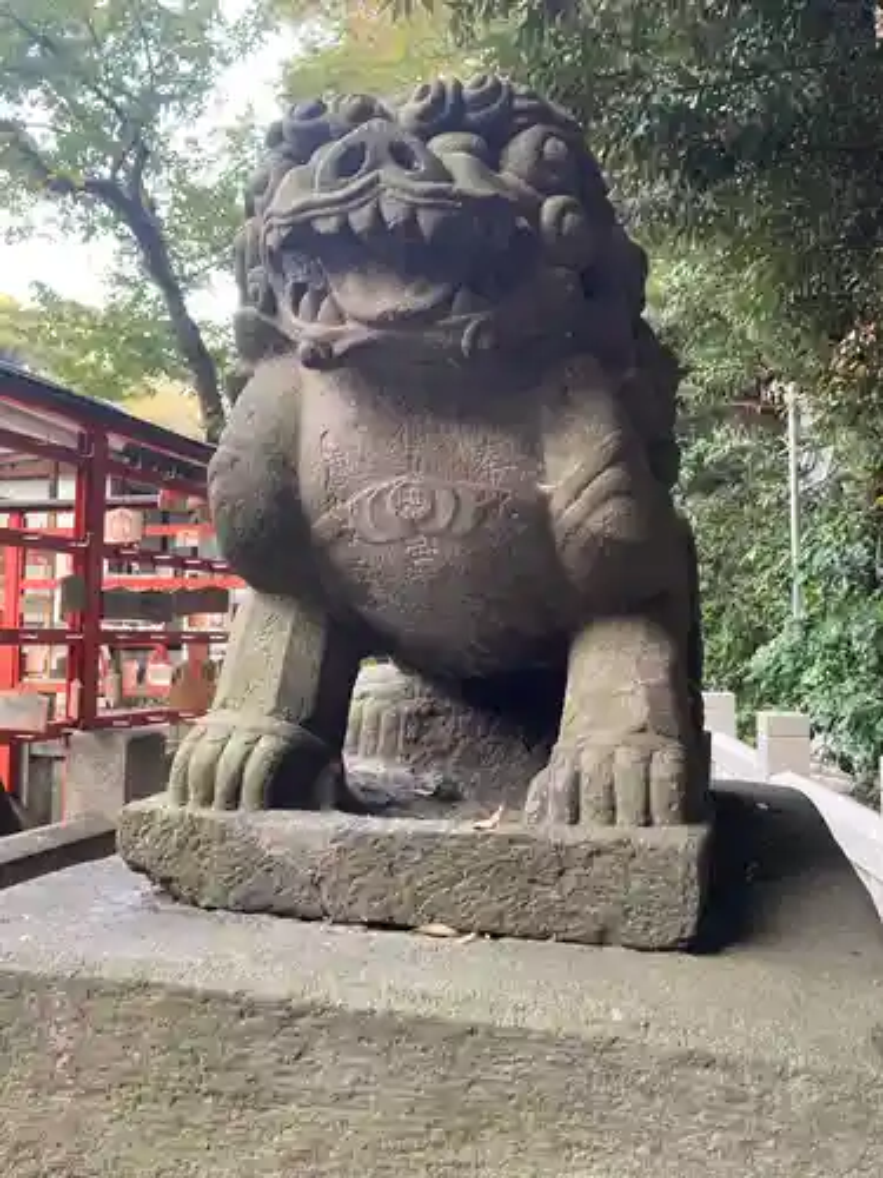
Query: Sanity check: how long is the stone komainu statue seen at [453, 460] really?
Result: Best guess, 1.04 m.
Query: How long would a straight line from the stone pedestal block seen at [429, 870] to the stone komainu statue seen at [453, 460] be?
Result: 0.58 m or so.
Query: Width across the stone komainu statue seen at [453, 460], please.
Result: Close to 0.66 m.
